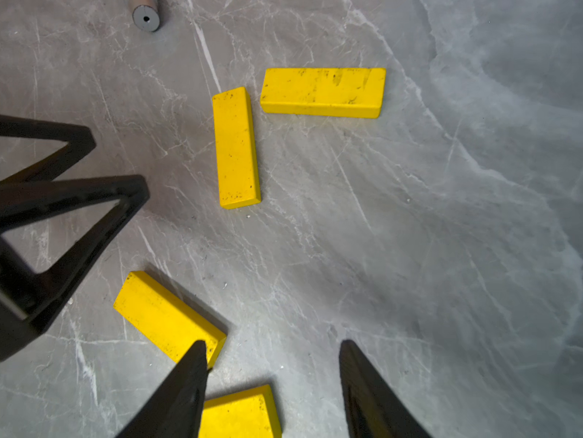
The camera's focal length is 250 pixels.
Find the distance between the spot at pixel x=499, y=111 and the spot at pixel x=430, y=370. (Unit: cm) 16.3
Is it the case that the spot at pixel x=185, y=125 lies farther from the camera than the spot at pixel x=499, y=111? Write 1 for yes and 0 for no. 1
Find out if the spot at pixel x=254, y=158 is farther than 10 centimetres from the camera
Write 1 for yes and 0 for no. 1
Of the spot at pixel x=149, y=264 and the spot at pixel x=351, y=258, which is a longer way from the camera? spot at pixel x=149, y=264
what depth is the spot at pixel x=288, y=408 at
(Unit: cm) 16.7
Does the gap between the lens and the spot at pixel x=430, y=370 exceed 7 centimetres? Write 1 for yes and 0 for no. 1
